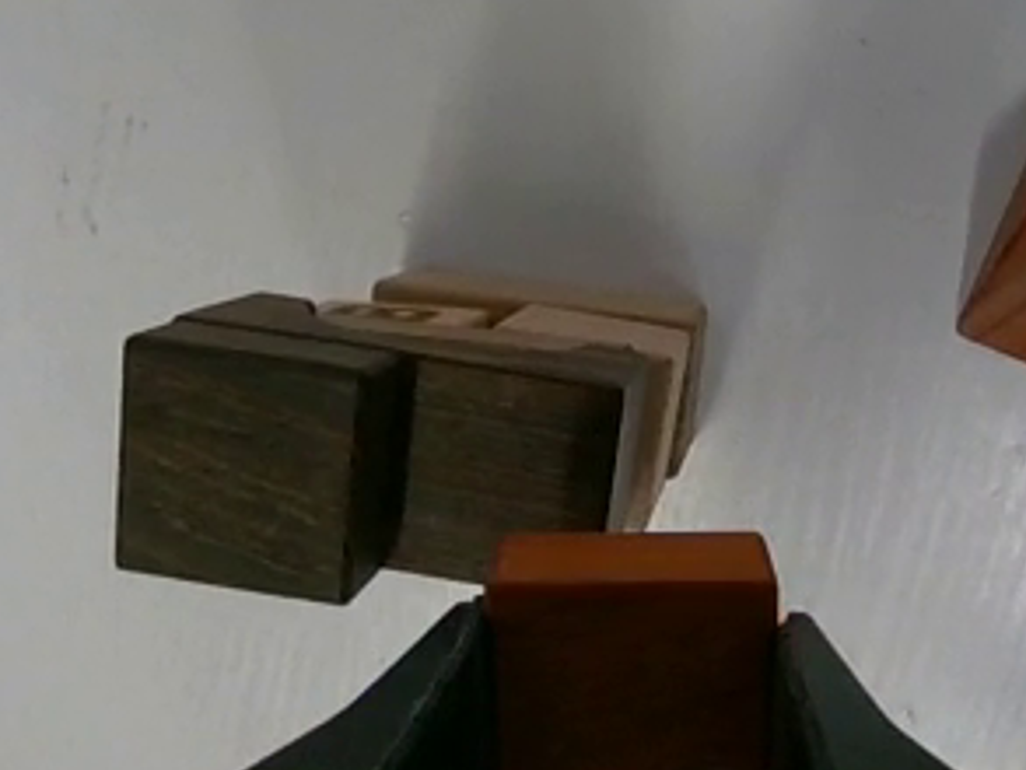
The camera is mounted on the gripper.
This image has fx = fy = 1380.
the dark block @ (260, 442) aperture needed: 3.3 cm
